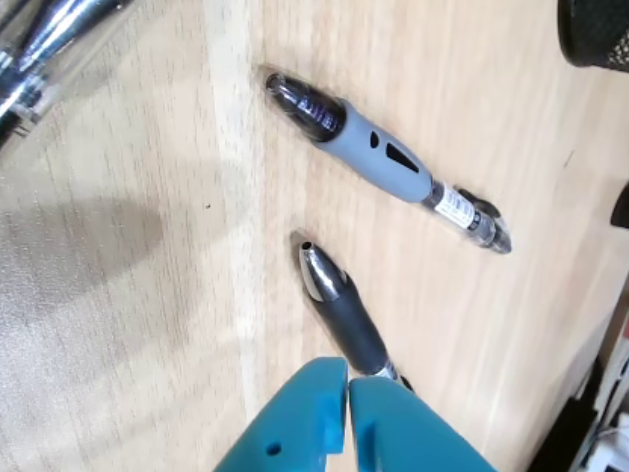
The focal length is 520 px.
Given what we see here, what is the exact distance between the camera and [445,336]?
0.34 m

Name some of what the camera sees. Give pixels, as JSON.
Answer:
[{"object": "grey-grip pen", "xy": [380, 162]}, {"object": "black pen", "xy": [342, 298]}]

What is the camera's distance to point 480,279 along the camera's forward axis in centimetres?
35.4

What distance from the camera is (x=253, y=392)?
8.61 inches

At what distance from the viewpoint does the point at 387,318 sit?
279 mm

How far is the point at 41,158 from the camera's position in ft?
0.41

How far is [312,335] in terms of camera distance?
0.23 m
